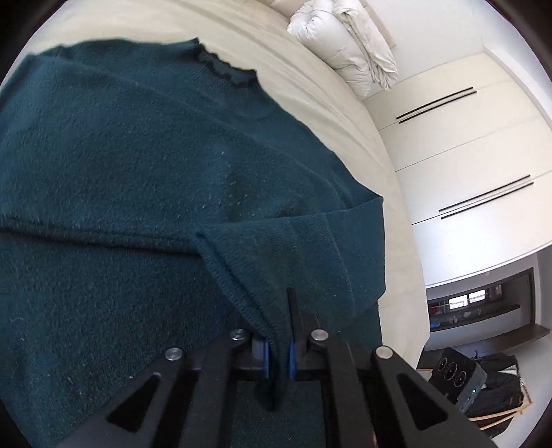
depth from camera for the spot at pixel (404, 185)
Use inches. Estimated at 58.0 inches.
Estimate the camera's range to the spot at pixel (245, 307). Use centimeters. About 9.5 centimeters.
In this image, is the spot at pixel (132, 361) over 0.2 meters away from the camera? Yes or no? No.
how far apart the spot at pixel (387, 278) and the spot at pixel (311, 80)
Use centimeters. Around 51.8 centimeters, point to point.
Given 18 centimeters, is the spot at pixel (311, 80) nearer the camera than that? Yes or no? No.
